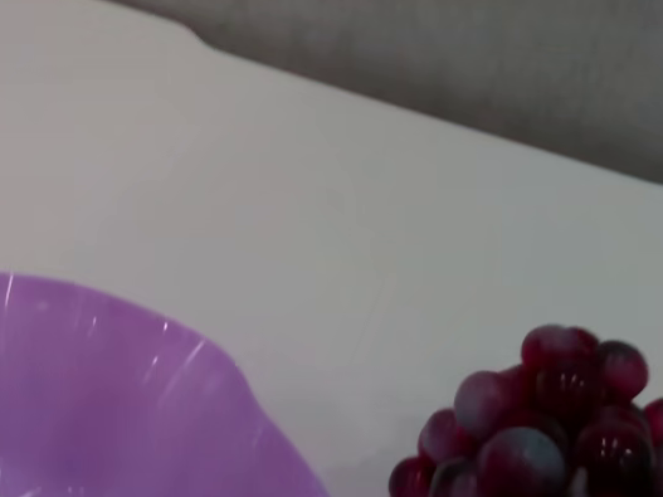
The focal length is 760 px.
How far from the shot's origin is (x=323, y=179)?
43.6 centimetres

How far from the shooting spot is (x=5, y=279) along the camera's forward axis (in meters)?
0.238

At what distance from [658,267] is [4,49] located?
448 millimetres

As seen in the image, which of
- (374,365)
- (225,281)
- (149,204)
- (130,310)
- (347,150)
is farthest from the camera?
(347,150)

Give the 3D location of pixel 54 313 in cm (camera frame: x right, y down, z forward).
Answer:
(-8.6, 2.0, 23.7)

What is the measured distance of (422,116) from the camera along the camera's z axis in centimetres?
51.9

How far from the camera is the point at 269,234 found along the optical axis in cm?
38.2

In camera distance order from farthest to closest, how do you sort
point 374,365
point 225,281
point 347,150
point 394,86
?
point 394,86
point 347,150
point 225,281
point 374,365

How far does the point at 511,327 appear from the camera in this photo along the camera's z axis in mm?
340

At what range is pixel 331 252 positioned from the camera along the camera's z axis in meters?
0.375

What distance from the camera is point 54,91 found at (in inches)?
19.45

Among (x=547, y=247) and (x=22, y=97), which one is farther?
(x=22, y=97)

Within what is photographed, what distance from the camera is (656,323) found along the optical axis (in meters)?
0.356

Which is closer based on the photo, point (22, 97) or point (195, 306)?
point (195, 306)

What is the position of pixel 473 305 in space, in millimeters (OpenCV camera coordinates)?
(65, 26, 351)

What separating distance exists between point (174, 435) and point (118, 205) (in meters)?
0.194

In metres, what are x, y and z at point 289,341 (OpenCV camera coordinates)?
(-0.017, 0.039, 0.315)

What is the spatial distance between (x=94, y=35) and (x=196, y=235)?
28.0 cm

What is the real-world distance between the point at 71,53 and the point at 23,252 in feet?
0.820

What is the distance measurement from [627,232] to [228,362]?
0.282 meters

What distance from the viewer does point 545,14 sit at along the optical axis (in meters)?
0.469

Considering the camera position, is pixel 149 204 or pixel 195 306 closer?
pixel 195 306

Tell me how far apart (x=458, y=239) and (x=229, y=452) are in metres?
0.219
